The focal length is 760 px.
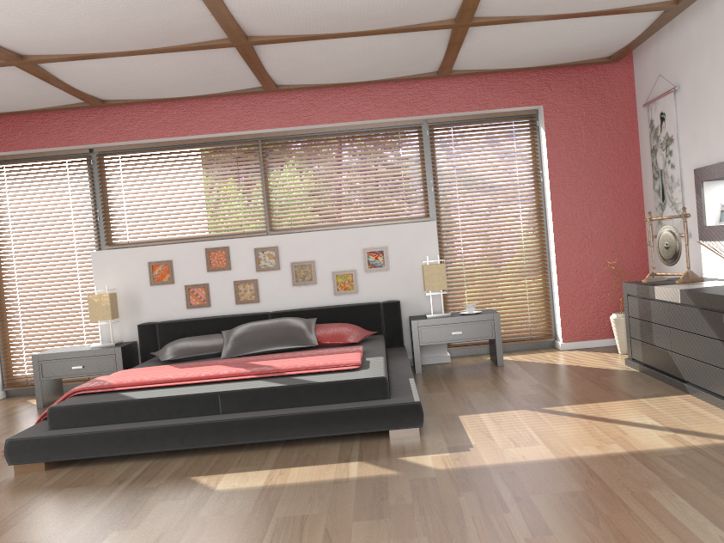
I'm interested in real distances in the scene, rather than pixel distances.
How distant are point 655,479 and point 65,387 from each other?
17.7ft

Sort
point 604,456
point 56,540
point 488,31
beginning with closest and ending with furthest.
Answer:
point 56,540 < point 604,456 < point 488,31

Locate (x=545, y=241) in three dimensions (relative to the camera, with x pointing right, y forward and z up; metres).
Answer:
(1.62, 6.65, 0.26)

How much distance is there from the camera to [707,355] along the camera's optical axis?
4112 millimetres

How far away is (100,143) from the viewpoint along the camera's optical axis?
6.53m

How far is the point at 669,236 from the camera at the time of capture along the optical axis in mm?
5070

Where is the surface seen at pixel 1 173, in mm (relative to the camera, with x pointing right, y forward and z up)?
(-3151, 6792, 852)

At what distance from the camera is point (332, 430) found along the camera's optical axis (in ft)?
13.1

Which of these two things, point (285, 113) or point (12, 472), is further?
point (285, 113)

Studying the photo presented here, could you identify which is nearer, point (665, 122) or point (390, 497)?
point (390, 497)

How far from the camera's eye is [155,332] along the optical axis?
20.6ft

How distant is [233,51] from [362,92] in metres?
1.66

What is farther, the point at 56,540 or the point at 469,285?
the point at 469,285

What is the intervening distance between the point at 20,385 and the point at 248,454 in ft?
12.1

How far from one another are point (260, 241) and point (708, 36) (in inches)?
146

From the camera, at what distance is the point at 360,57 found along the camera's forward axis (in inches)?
207

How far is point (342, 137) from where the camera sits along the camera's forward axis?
6723mm

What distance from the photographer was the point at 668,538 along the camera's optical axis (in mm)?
2379

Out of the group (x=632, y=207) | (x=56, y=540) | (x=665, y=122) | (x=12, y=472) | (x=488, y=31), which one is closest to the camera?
(x=56, y=540)

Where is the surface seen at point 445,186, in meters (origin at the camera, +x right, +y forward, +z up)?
(0.73, 6.65, 0.74)

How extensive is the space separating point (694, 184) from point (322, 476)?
3.58 meters

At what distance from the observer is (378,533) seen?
106 inches

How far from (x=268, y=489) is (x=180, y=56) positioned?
2.98 metres
